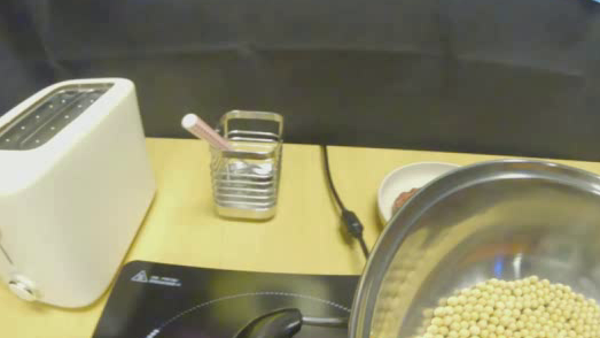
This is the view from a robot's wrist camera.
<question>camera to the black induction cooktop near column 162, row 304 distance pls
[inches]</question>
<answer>Around 10.3 inches.</answer>
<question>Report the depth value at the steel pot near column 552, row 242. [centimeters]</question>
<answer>Around 21.8 centimeters.</answer>
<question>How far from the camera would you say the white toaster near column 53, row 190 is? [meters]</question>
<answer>Around 0.236 meters.</answer>
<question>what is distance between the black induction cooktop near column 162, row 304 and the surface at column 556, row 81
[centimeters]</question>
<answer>Around 75.5 centimeters.</answer>
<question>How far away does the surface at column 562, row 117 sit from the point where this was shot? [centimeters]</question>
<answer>Around 61.5 centimeters.</answer>
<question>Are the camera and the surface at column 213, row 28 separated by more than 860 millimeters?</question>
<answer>Nope.</answer>
